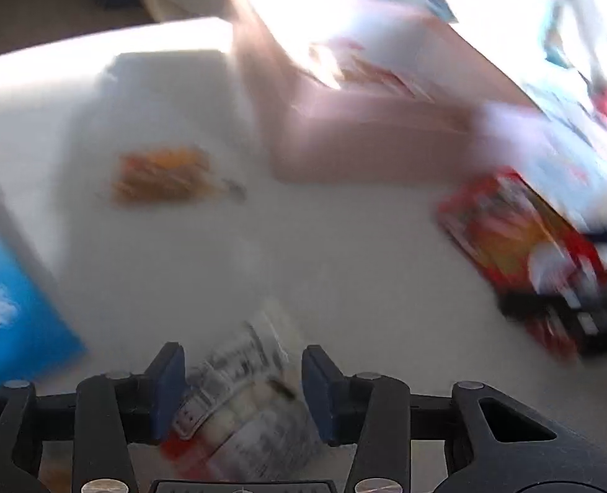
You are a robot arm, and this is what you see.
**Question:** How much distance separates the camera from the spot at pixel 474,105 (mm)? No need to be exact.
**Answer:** It's roughly 271 mm from the lens.

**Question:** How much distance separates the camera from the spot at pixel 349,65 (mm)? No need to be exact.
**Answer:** It's roughly 376 mm from the lens.

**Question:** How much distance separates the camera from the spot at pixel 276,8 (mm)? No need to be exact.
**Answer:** It's roughly 373 mm from the lens.

